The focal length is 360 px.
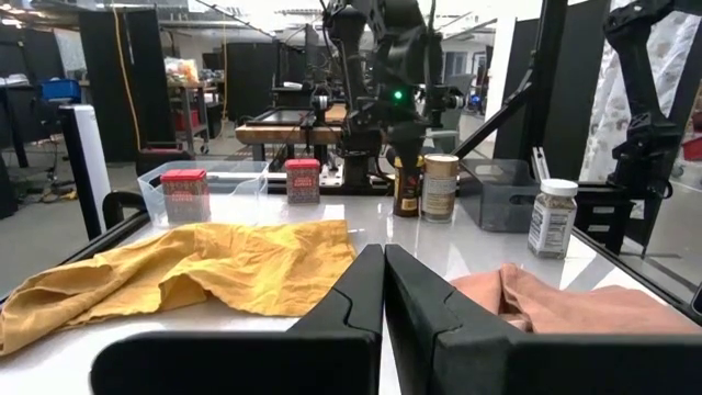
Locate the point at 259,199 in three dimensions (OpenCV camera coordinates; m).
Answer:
(-0.168, -0.003, 0.638)

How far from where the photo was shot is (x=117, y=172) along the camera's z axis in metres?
3.727

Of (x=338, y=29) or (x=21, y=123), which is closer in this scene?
(x=338, y=29)

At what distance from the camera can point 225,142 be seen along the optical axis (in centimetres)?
522.0

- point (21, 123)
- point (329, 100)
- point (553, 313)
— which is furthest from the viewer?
point (21, 123)

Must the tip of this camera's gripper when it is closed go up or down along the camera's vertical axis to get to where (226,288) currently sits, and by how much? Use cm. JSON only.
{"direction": "down", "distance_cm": 7.9}

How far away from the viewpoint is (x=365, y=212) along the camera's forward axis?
670mm

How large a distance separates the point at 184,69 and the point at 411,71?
160.26 inches

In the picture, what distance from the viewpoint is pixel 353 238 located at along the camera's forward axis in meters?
0.565

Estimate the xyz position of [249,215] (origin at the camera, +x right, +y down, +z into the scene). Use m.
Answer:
(-0.178, 0.026, 0.611)

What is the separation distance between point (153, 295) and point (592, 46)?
3.339 m

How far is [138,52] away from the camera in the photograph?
334.0 centimetres

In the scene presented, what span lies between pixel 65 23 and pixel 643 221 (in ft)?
18.007

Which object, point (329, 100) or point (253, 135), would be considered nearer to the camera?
point (329, 100)

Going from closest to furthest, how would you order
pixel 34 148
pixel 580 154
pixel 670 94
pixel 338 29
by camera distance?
pixel 338 29
pixel 670 94
pixel 580 154
pixel 34 148

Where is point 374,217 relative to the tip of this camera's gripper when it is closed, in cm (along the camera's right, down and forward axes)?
(2.8, 1.2, 53.7)

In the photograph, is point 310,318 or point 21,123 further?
point 21,123

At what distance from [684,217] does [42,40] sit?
594.1cm

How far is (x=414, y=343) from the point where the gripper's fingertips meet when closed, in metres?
0.038

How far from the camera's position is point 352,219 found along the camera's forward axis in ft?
2.082

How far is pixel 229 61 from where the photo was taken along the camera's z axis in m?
4.112

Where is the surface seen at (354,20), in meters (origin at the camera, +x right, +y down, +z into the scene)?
(0.003, -0.366, 0.719)

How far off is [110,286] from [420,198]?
1.588 ft

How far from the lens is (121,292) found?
1.319ft

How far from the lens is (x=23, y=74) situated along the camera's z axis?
3484mm

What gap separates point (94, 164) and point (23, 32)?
8.607 ft

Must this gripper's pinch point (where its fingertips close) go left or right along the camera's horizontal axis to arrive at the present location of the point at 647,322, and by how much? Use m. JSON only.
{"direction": "right", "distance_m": 0.263}
